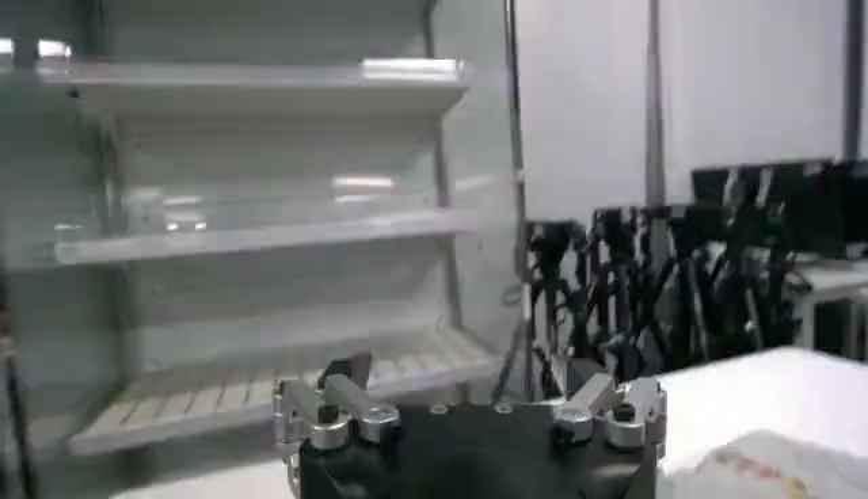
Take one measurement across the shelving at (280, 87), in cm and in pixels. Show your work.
True size ≈ 84.8 cm
Edges: (65, 90), (467, 86)
Size in pixels = sqrt((467 - 65)^2 + (90 - 86)^2) = 402 px
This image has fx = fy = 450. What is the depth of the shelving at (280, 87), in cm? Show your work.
Depth = focal length * true size / size in pixels = 450 * 84.8 / 402 = 94.9 cm
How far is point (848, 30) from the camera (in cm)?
229.9
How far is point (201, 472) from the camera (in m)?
1.209
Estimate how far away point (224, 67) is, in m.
0.921
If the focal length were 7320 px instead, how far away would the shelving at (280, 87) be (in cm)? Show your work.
Depth = focal length * true size / size in pixels = 7320 * 84.8 / 402 = 1544.1 cm
